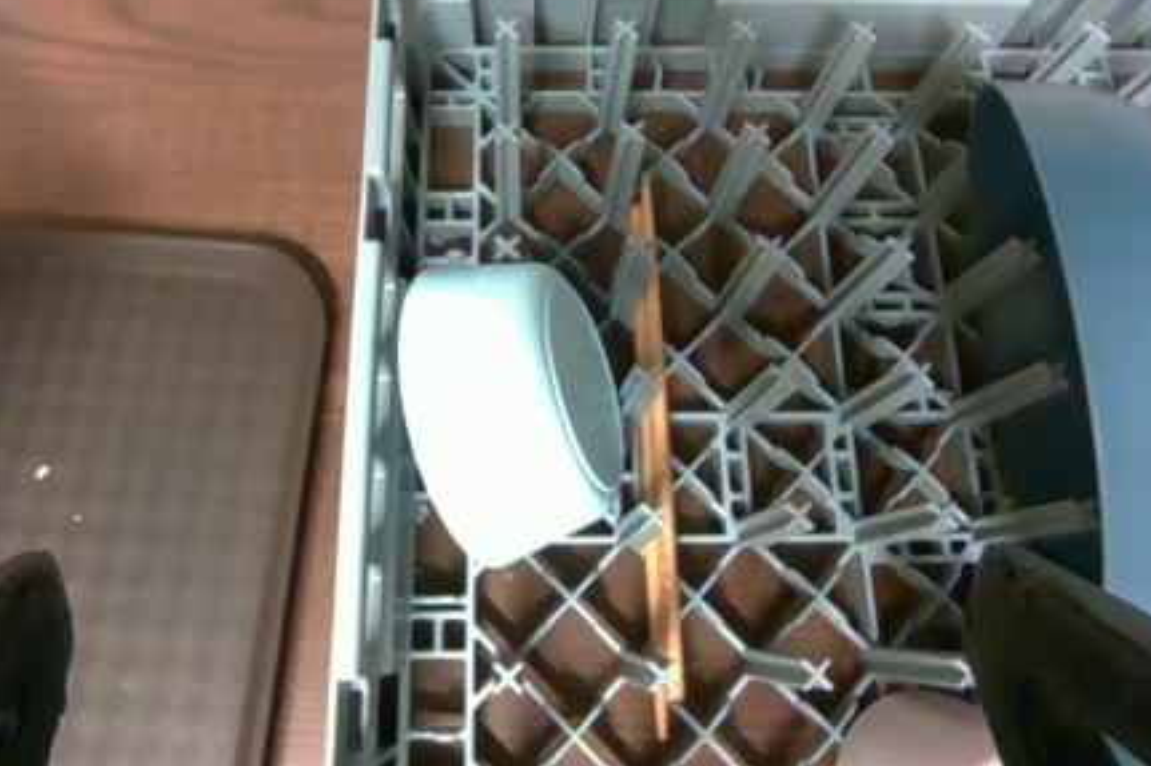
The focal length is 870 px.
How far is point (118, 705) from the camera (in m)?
0.370
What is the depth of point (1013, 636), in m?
0.086
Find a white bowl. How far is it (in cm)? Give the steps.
Position in the image: (508, 388)
Edge pixels: (464, 267), (554, 538)
Span in pixels = sqrt((554 - 464)^2 + (538 - 267)^2) = 286 px
Real span: about 10.2 cm
Distance from the camera = focal length * real span / span in pixels = 870 * 10.2 / 286 = 31.0 cm
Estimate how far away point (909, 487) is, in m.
0.388
